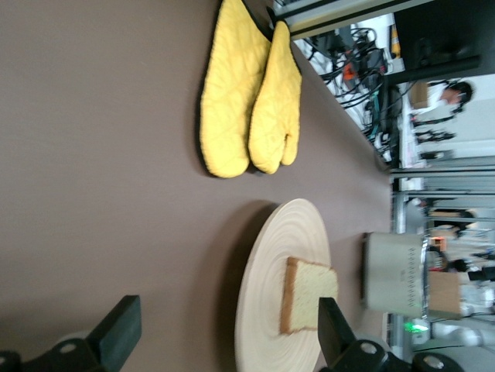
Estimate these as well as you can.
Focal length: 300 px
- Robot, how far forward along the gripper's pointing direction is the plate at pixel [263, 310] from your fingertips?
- Roughly 9.1in ahead of the tips.
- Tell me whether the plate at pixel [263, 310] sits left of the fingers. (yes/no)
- no
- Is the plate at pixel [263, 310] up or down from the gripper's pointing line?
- It's down in the gripper's frame.
